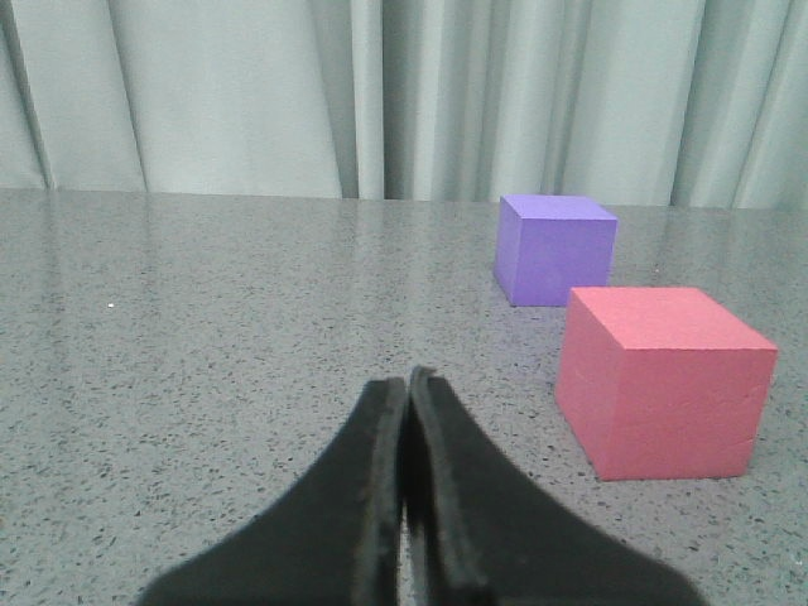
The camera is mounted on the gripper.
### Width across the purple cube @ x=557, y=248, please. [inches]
~3.1 in.

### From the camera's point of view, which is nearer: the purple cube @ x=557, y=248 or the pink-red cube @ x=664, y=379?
The pink-red cube.

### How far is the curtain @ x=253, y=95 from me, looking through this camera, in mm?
~610 mm.

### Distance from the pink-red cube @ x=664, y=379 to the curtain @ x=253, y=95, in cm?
~50.0 cm.

